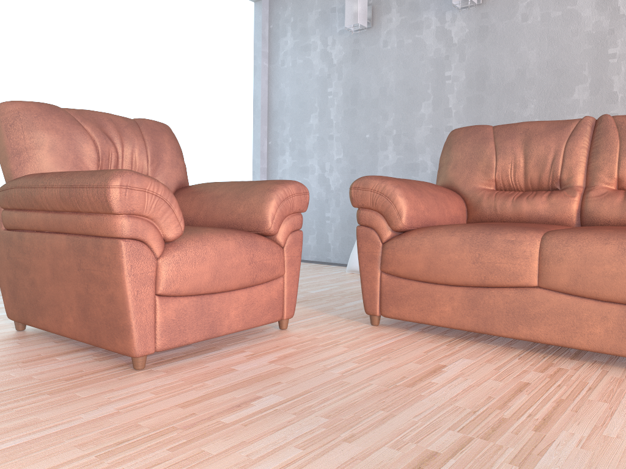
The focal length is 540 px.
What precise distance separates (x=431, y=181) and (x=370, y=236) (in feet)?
6.10

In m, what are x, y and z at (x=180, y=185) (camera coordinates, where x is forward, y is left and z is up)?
(2.55, 0.63, 0.23)

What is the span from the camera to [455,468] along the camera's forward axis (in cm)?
110

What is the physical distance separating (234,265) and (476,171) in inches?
56.6

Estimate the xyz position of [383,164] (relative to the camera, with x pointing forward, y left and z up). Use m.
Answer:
(4.26, -0.56, 0.55)

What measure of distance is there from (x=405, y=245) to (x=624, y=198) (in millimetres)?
956

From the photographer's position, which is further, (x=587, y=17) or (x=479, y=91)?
(x=479, y=91)

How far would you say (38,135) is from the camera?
2057 mm

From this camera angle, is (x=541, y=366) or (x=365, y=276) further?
(x=365, y=276)

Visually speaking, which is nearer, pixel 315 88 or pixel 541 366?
pixel 541 366

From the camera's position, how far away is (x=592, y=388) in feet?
5.26

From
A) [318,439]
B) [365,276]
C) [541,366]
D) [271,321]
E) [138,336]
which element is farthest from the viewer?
[365,276]

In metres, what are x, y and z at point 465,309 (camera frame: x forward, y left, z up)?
(2.07, -0.58, -0.29)

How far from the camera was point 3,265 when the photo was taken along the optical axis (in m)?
2.08

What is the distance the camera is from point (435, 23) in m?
3.95

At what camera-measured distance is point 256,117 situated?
495 centimetres

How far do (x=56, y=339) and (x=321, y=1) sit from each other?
361 centimetres

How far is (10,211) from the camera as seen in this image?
1967mm

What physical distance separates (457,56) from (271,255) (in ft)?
8.27

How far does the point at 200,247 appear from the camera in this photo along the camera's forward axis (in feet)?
5.98

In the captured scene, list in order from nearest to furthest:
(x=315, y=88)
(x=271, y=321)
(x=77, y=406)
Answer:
(x=77, y=406) < (x=271, y=321) < (x=315, y=88)

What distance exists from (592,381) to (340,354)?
80 centimetres

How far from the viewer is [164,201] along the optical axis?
170 centimetres
